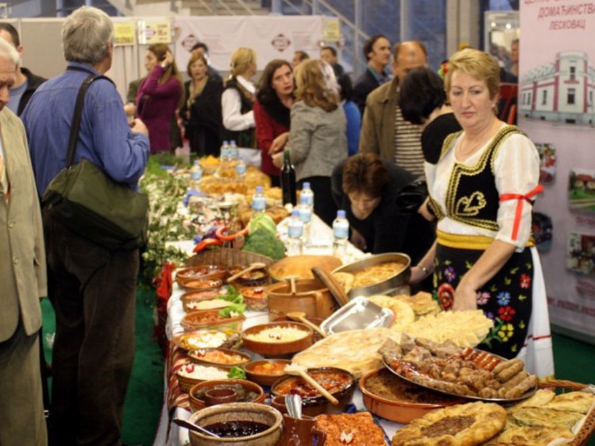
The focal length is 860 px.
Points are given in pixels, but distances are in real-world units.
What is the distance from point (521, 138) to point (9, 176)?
1.59 m

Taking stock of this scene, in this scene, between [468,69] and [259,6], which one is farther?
[259,6]

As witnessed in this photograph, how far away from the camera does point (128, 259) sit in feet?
10.7

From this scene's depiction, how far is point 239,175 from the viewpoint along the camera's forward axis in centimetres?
547

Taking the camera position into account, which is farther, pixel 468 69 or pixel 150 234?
pixel 150 234

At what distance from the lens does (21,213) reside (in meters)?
2.59

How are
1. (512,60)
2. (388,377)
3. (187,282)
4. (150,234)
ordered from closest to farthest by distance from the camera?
(388,377), (187,282), (150,234), (512,60)

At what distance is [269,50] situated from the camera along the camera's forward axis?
11441 mm

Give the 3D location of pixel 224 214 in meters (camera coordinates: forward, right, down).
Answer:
(4.22, -0.36, -0.04)

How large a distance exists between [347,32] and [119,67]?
5978 mm

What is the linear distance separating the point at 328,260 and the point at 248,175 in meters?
2.69

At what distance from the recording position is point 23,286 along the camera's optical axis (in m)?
2.57

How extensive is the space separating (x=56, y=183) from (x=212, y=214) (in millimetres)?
1488

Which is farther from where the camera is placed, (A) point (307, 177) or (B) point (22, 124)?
(A) point (307, 177)

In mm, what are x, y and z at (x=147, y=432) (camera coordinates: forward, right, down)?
(3806, -668, 933)

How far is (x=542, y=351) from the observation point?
2.89m

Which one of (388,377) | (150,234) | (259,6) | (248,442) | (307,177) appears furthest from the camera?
(259,6)

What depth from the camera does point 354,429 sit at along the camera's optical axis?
1.77 meters

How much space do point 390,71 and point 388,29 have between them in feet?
2.35

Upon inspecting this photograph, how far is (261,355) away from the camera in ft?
7.69

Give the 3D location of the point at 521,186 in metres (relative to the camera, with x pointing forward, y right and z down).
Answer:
(2.65, 0.69, -0.11)

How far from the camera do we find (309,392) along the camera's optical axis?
1.93 meters

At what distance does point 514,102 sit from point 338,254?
9.75 ft
